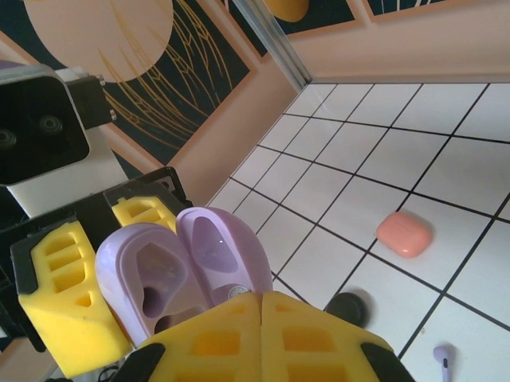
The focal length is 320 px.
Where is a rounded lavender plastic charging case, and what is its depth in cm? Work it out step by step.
Location: (160, 276)
Opposite edges: (104, 297), (254, 234)
Apparent size = sqrt((254 - 104)**2 + (297 - 234)**2) = 163 px
Actual size ~ 4.8 cm
Distance from the camera = focal length * actual size / apparent size = 320 * 4.8 / 163 = 9.4 cm
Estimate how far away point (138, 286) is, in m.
0.083
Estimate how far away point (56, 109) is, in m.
0.133
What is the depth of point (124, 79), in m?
0.633
